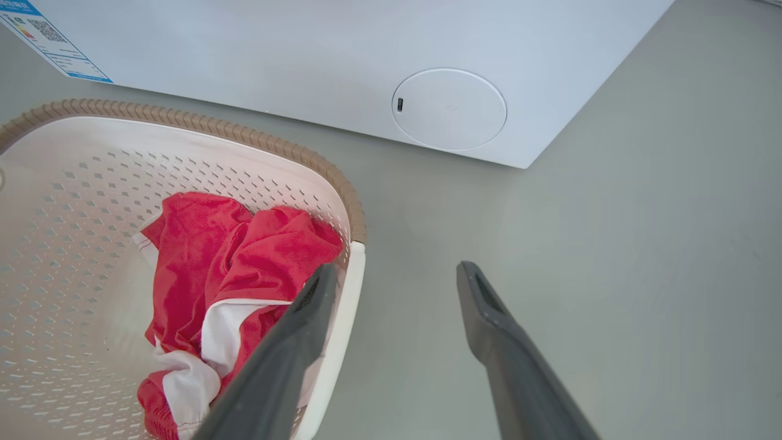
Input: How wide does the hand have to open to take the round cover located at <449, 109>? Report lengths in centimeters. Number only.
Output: 10.6
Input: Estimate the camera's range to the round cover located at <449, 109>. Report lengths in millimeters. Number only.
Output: 283
